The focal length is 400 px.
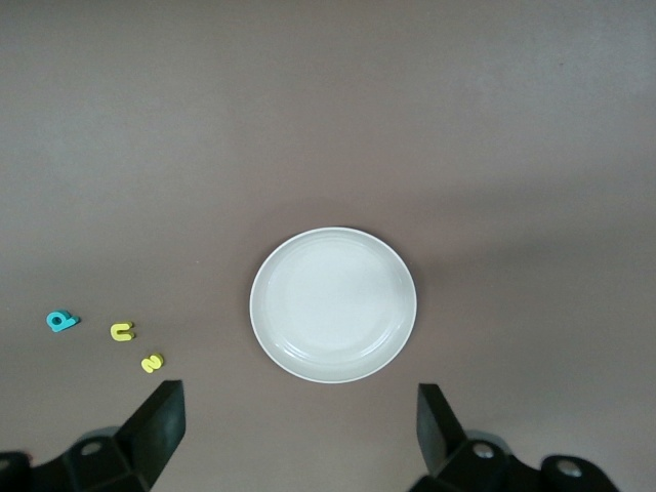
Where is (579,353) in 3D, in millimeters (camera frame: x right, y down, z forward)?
(328, 139, 517)

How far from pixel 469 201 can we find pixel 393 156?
10.7 centimetres

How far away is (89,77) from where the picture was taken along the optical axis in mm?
425

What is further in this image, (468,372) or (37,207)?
(468,372)

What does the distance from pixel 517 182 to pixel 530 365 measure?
9.54 inches

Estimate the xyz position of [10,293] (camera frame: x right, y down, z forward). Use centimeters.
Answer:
(-39.1, 5.6, 48.0)

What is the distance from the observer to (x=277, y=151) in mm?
449

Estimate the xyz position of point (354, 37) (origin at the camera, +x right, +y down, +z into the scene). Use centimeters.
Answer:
(2.5, -22.6, 42.3)

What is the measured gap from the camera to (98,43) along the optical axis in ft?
1.371

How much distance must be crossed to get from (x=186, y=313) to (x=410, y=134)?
1.131 feet

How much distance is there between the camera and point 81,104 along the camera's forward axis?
1.416 ft

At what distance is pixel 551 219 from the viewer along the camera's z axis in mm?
475

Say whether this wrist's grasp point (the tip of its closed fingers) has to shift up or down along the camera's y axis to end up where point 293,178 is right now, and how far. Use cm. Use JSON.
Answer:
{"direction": "up", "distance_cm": 13.9}

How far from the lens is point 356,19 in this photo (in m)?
0.419

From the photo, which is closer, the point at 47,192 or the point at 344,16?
the point at 344,16

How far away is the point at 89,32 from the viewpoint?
0.415 m

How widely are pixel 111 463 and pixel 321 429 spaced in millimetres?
478

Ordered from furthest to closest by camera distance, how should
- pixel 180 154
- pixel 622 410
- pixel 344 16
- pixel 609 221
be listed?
pixel 622 410
pixel 609 221
pixel 180 154
pixel 344 16

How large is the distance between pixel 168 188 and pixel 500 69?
1.300 feet

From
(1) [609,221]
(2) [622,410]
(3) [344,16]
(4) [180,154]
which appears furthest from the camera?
(2) [622,410]

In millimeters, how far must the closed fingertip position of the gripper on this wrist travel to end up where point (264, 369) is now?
370

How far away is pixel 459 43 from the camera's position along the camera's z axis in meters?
0.427

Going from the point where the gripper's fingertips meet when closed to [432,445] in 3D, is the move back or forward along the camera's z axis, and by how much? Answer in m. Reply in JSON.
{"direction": "back", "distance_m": 0.036}

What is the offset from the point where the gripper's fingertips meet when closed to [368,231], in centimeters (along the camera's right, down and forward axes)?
(5.6, -7.9, 30.9)

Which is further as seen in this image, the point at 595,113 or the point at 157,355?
the point at 157,355

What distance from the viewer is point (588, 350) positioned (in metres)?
0.517

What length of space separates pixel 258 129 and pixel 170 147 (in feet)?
0.333
